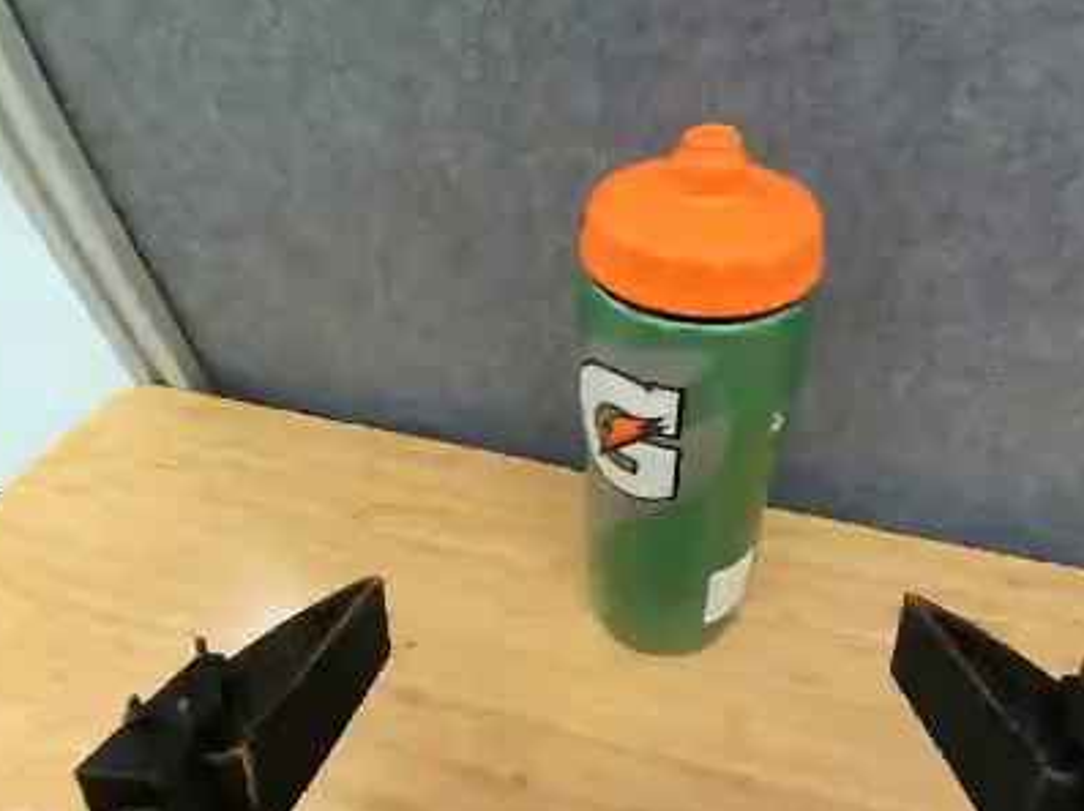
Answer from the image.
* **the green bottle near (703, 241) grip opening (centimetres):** 6.7
